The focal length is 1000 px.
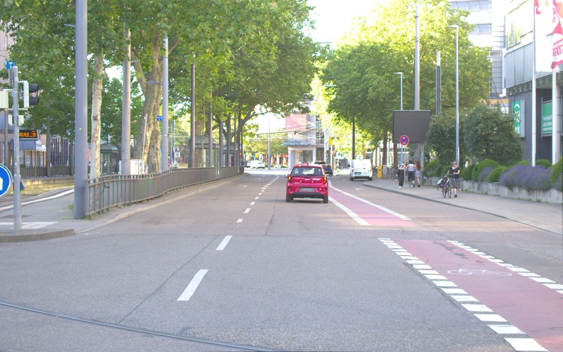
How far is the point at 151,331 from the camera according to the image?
365 inches

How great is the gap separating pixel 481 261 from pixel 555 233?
322 inches

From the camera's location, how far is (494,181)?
47013 millimetres

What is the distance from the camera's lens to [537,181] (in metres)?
37.6

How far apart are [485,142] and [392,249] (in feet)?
110

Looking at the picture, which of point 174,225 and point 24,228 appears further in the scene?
point 174,225

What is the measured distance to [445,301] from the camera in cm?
1101

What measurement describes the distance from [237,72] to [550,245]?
4736 centimetres

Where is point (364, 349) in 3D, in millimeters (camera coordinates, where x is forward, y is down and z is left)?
(8258, 1447, -696)

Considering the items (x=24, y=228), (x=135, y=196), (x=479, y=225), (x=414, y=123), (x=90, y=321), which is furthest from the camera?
(x=414, y=123)

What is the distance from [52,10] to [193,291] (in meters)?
16.8

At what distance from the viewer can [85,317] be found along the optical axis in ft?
32.8

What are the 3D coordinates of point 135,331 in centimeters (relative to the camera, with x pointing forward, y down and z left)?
(914, 144, 131)

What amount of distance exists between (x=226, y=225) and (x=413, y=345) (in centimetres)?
1503

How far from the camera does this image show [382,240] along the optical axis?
776 inches

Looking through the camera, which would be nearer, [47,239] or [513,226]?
[47,239]

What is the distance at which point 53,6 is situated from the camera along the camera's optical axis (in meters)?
26.8

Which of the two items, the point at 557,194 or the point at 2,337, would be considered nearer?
the point at 2,337

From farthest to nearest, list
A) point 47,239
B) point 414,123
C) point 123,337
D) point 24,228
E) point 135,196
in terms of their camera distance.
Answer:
point 414,123 → point 135,196 → point 24,228 → point 47,239 → point 123,337

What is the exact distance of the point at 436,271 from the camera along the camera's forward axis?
14.3 meters

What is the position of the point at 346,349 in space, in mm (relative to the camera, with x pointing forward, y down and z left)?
(8276, 1445, -547)

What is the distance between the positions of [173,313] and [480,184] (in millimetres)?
41891

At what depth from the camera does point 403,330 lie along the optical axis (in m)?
9.19
